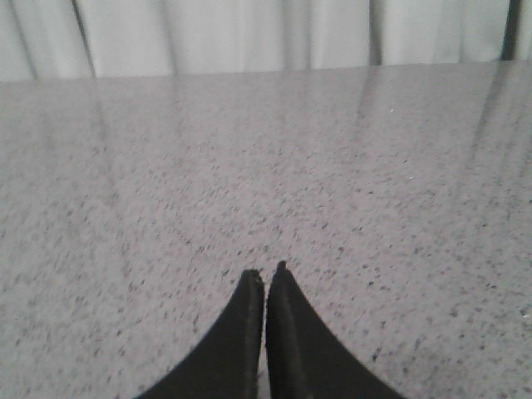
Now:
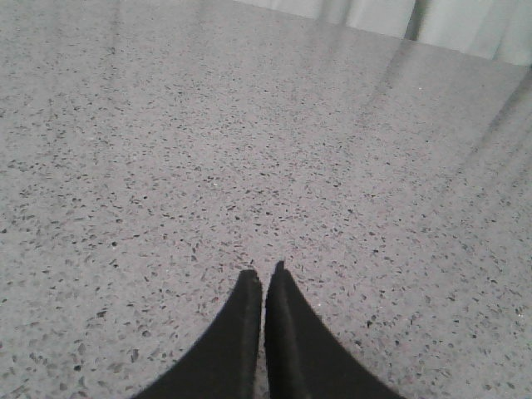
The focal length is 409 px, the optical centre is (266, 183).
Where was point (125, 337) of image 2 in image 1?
out of view
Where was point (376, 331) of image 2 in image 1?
[382, 363]
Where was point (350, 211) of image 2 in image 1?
[341, 249]
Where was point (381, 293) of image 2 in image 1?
[382, 324]
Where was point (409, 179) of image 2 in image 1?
[393, 204]
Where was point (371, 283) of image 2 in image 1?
[371, 317]
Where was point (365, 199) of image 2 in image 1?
[353, 234]
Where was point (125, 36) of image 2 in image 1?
[107, 133]
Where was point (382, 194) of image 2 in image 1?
[369, 225]
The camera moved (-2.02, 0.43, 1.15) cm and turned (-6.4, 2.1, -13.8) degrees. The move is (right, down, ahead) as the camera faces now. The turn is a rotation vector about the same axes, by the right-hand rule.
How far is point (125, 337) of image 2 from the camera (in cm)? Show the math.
Same point in image 1: out of view, so can't triangulate
Depth ≈ 14.3 cm
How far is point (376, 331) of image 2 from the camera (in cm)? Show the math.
Same point in image 1: (382, 363)
Lens distortion: small
With the camera's turn undone = (382, 363) rotated by (6.4, -2.1, 13.8) degrees = (323, 329)
Disparity in x = 323 - 376 = -53 px
Pixels from centre = 323 - 266 = 57 px
Depth = (focal length × move right - pixels from centre × move ahead) / disparity = (409 × (-2.02) - 57 × 1.15) / (-53) = (-826.18 - 65.55) / (-53) = -891.73 / (-53) = 16.8 cm
